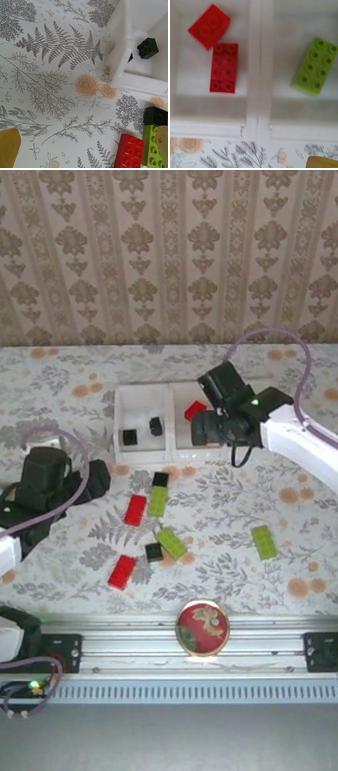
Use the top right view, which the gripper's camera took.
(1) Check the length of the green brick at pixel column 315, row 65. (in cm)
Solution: About 6.5 centimeters.
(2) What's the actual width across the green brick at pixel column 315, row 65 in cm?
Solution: Somewhere near 3.5 centimeters.
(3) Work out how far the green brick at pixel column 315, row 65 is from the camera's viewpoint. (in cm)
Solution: Close to 19.9 centimeters.
